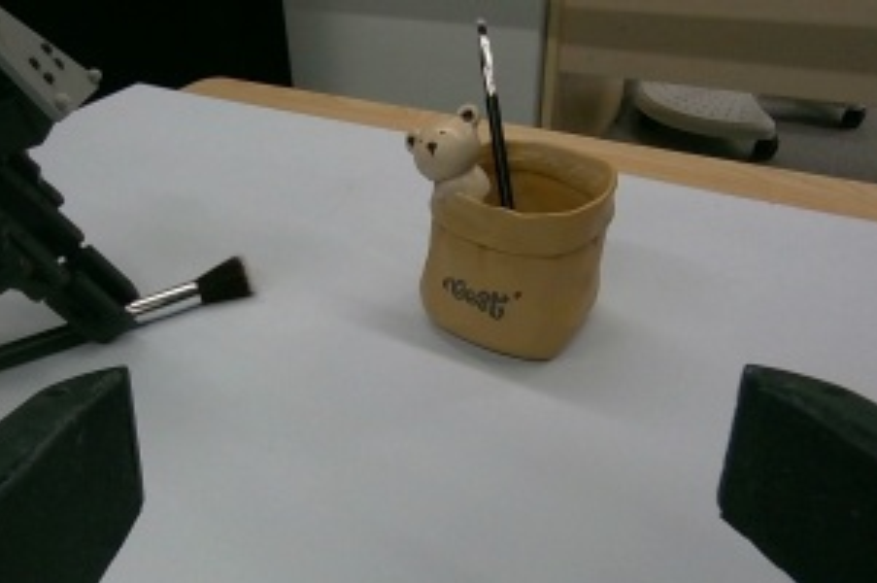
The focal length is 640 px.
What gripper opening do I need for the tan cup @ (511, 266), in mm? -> 72
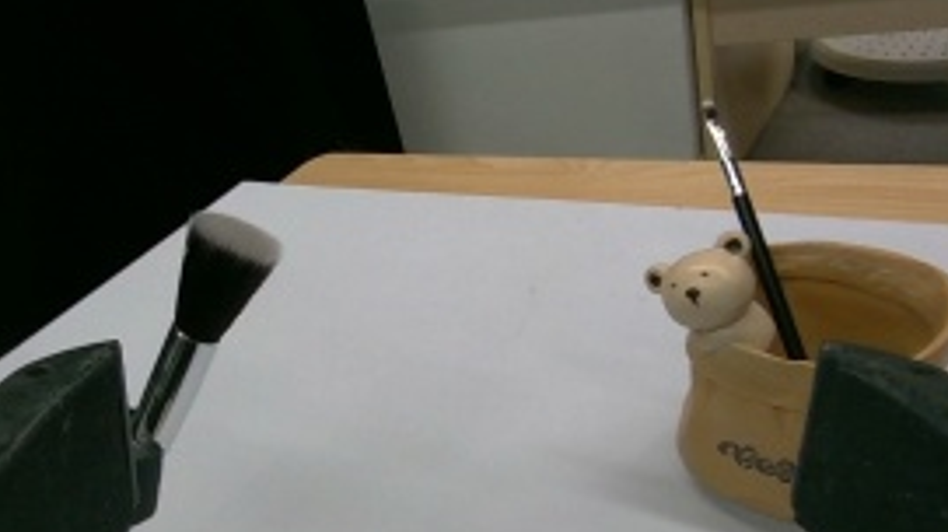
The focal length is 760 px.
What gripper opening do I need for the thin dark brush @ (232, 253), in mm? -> 18
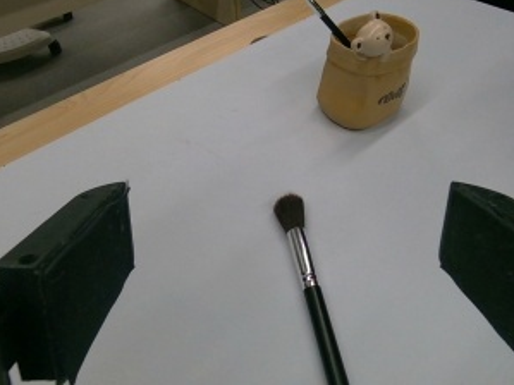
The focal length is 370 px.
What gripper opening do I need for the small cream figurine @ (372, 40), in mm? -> 26
